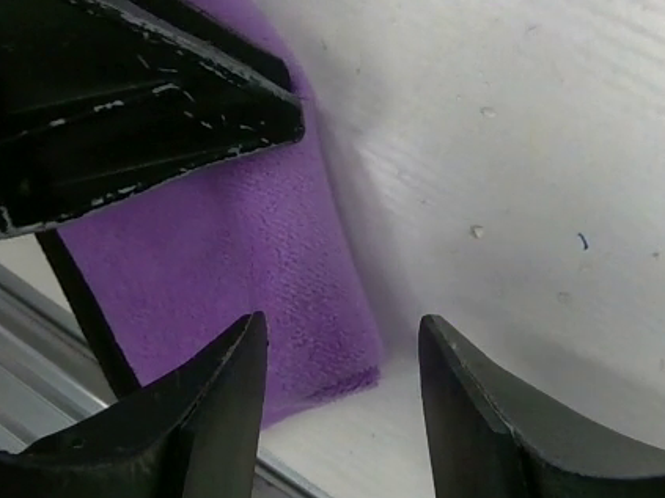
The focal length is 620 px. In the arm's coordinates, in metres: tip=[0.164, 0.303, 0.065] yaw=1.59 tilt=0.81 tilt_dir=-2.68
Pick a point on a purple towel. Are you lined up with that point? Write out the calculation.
Purple towel: pixel (238, 238)
Going straight down, the gripper lands at: (415, 284)
Error right in the picture ≈ -0.053 m
Error up in the picture ≈ 0.014 m
Picture right, in the arm's axes = (cos(yaw), sin(yaw)) = (cos(1.59), sin(1.59)) = (-0.019, 1.000)
Picture up, in the arm's axes = (-sin(yaw), cos(yaw)) = (-1.000, -0.019)
Move = error right × picture right + error up × picture up = -0.053 × (-0.019, 1.000) + 0.014 × (-1.000, -0.019) = (-0.013, -0.053) m
Target = tip + move = (0.164, 0.303) + (-0.013, -0.053) = (0.151, 0.250) m
Length of the move = √((-0.013)² + (-0.053)²) = 0.055 m
Lined up (within 0.02 m)? 0.055 ≥ 0.02, so no
